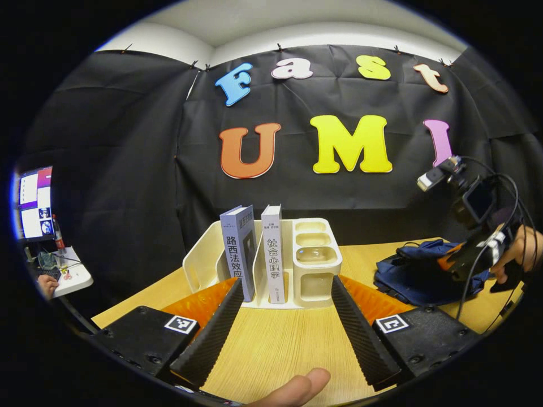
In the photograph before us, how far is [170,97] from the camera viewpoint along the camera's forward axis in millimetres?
759

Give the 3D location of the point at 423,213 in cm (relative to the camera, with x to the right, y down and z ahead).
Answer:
(67.2, 4.8, 58.5)

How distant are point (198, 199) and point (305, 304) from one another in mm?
768

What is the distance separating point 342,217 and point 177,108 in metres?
1.12

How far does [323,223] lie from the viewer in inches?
18.92

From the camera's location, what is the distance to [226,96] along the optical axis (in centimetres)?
81.5

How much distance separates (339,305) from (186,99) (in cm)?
125.5

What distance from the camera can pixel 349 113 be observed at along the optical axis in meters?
0.64

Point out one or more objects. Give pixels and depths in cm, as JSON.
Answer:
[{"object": "cream bookshelf", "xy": [316, 260], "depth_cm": 36.4}]

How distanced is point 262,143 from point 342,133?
36.1 cm

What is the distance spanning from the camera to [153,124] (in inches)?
28.16

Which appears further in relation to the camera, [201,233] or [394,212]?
[201,233]

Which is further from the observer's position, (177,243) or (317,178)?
(177,243)

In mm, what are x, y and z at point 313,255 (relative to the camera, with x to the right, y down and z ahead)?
(93, 132, 378)

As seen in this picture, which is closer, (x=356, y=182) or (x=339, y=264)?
(x=339, y=264)

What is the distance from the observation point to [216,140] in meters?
0.83

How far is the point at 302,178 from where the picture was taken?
74.5 centimetres

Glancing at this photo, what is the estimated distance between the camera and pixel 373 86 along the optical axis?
579 mm
